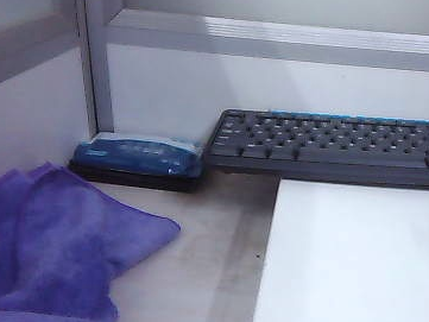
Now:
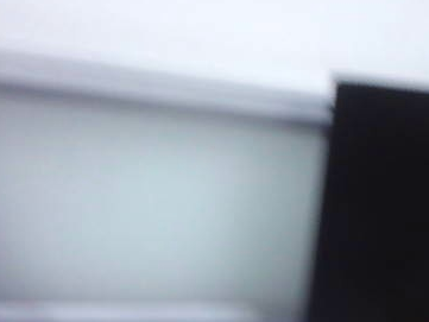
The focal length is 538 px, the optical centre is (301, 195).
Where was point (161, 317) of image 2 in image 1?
[383, 47]
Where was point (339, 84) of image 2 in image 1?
out of view
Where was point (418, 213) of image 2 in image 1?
out of view
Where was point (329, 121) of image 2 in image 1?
out of view
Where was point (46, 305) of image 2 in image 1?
[265, 29]
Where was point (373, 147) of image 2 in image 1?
out of view
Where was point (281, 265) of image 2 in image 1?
out of view
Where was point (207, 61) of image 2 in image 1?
out of view
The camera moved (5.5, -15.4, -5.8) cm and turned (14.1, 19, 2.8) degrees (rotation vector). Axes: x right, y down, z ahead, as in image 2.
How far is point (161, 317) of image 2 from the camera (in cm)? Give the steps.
Match in image 1: (383, 47)
Lens distortion: small
Without the rotation = (383, 47) rotated by (-14.1, -19, -2.8) degrees = (198, 184)
Shift in y = 184 - 317 = -133 px
Pixels from centre = 184 - 195 = -11 px
Depth = (focal length × move down - pixels from centre × move ahead) / shift = (538 × (-15.4) - (-11) × (-5.8)) / (-133) = (-8285.2 - 63.8) / (-133) = -8349 / (-133) = 62.8 cm
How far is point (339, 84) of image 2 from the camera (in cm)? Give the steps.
Match in image 1: out of view, so can't triangulate
Depth ≈ 52.6 cm
